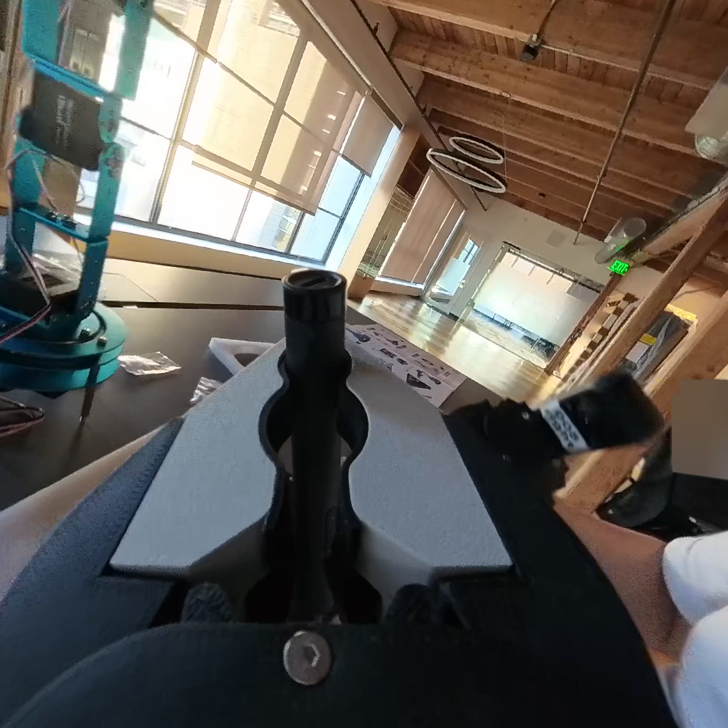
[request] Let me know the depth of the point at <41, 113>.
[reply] about 9.0 inches
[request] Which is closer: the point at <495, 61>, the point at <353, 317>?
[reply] the point at <353, 317>
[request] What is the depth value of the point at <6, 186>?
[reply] about 88.7 inches
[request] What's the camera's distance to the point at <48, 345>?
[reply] about 9.9 inches
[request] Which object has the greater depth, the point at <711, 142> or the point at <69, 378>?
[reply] the point at <711, 142>
